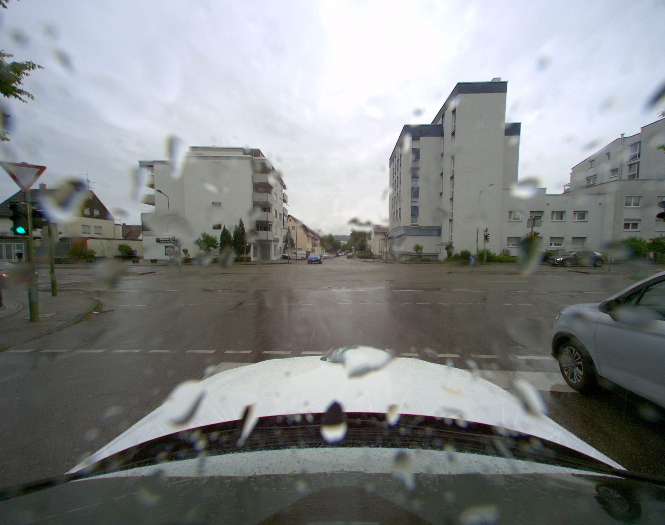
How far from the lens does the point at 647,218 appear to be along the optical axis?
29.6m

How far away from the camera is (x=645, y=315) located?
2208mm

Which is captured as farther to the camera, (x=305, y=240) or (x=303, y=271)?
(x=305, y=240)

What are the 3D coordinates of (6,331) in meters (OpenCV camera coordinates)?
(-7.79, 1.63, 5.85)

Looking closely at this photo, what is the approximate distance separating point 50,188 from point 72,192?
41cm

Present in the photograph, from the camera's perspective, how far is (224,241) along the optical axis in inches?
1264

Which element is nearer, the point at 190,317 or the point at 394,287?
the point at 190,317

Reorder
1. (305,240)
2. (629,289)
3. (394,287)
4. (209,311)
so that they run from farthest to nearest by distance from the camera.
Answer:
(305,240) > (394,287) > (209,311) > (629,289)

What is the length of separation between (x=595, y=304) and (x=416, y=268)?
2119 centimetres

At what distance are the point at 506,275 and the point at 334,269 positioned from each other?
13.5 meters

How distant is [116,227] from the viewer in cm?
4286

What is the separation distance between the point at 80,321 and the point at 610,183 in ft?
158

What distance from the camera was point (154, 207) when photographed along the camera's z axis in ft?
123

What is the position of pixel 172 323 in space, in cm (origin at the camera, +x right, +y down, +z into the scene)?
(-436, 165, 660)

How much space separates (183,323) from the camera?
6.40 metres

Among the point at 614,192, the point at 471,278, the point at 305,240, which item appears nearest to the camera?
the point at 471,278

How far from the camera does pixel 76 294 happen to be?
38.8ft

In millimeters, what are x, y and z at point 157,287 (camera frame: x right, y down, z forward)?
(-10347, 1495, 14350)

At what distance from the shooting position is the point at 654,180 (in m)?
29.3

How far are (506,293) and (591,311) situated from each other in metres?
9.70

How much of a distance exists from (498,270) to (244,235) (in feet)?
96.9

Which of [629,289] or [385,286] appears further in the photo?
[385,286]

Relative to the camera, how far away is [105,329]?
242 inches
